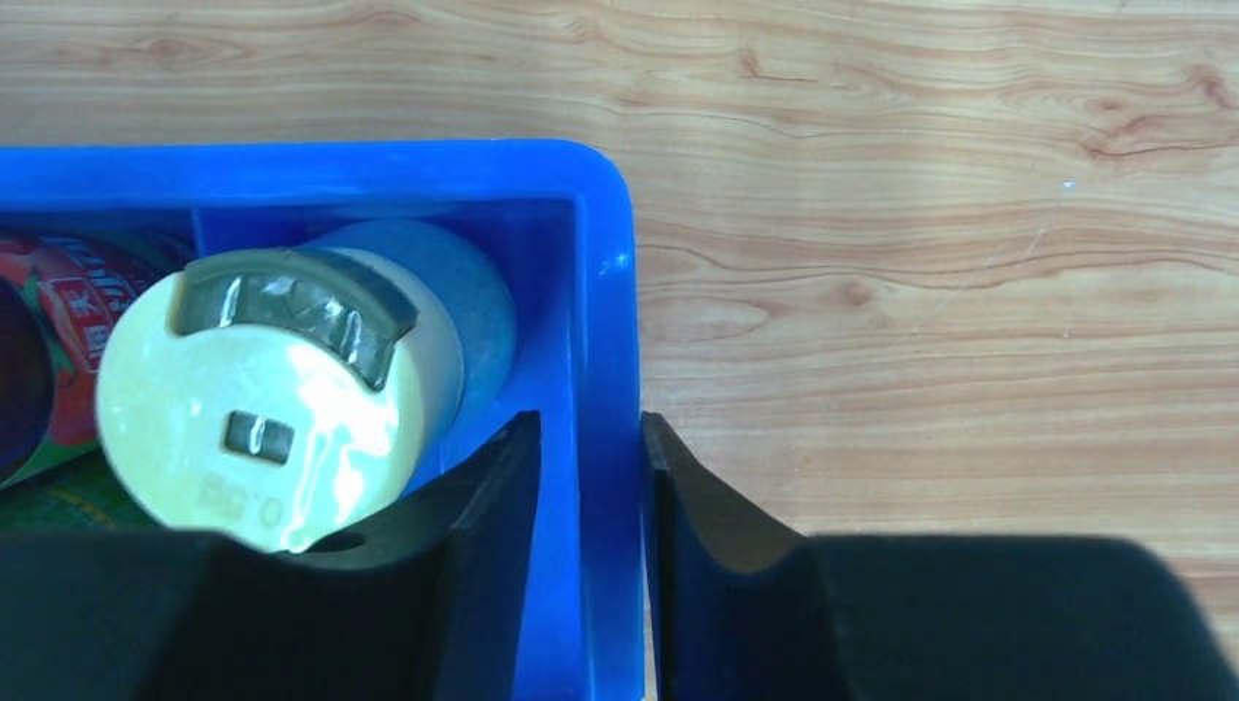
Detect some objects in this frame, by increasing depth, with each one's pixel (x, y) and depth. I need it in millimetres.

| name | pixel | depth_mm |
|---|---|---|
| white and blue bottle | [282, 399] | 91 |
| blue plastic bin | [268, 183] | 111 |
| red and green can | [63, 295] | 117 |

